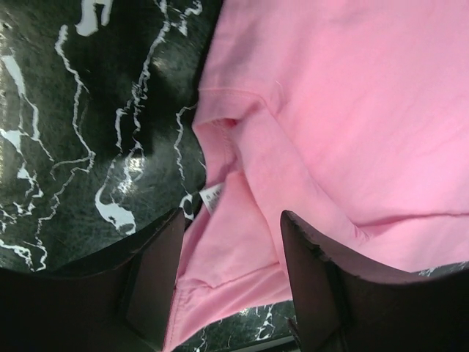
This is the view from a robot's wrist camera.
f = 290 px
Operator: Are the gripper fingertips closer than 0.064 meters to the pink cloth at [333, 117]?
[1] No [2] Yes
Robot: 1
